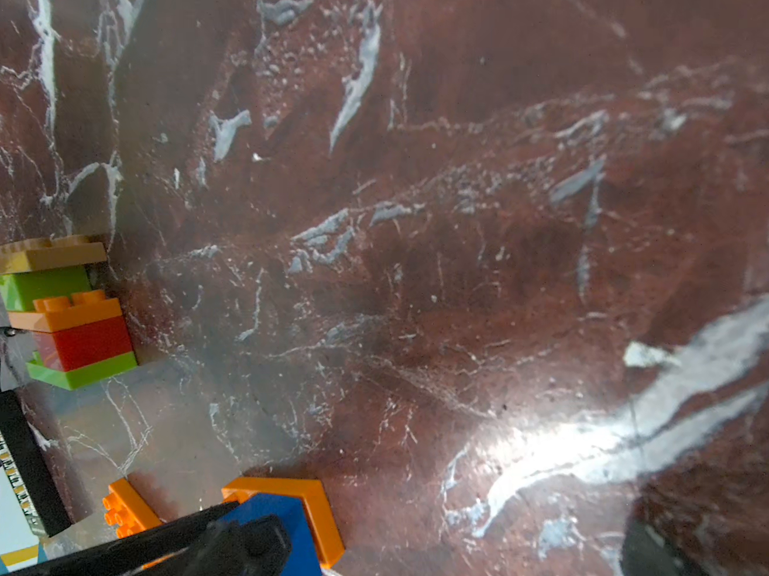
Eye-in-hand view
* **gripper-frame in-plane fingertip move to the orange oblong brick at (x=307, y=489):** left: 5.1 centimeters, down: 4.4 centimeters
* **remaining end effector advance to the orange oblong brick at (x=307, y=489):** 5.2 centimeters
